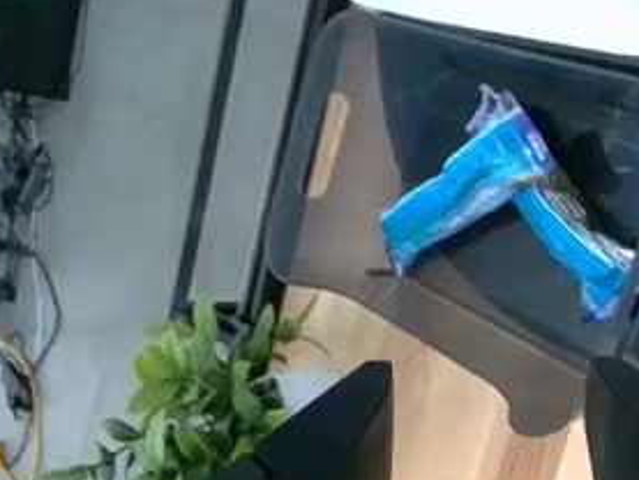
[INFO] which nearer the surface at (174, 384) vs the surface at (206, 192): surface at (174, 384)
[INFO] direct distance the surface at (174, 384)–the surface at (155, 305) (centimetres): 204
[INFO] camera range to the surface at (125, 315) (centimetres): 248
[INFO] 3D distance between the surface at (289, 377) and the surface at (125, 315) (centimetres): 216
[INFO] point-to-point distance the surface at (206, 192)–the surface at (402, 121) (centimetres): 179
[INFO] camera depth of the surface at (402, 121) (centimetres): 41
